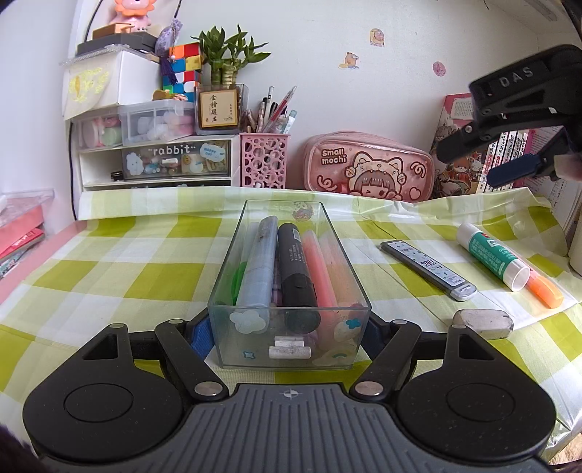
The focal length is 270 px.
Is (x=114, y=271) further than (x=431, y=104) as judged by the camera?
No

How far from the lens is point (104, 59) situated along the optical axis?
19.5 cm

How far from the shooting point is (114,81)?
0.21m

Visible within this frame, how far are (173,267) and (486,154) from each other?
421 millimetres

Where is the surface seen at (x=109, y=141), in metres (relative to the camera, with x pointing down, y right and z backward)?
(-0.129, -0.223, -0.265)

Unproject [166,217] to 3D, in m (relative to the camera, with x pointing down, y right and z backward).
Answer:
(-0.033, -0.144, -0.295)

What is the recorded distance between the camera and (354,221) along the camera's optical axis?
32.7 centimetres

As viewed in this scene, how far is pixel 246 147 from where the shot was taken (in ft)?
1.23

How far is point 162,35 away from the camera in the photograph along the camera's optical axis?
287 mm

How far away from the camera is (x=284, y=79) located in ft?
1.27

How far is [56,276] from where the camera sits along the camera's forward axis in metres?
0.18

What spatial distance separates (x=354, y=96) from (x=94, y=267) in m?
0.45

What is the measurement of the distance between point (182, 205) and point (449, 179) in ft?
1.34

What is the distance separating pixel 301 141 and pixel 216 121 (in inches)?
6.00

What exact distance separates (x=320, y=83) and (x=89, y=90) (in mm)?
350

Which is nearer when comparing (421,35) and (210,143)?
(210,143)

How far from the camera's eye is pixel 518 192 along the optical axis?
311 mm

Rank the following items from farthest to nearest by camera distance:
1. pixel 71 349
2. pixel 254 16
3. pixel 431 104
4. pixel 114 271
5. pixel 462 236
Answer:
pixel 431 104 > pixel 254 16 > pixel 462 236 > pixel 114 271 > pixel 71 349

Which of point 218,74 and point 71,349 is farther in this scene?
point 218,74

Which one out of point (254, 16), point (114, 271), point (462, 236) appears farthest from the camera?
point (254, 16)

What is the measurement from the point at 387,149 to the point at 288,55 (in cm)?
22.7

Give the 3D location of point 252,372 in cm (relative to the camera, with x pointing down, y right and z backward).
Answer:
(6.0, -1.8, -11.9)

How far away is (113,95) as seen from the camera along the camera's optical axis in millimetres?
217
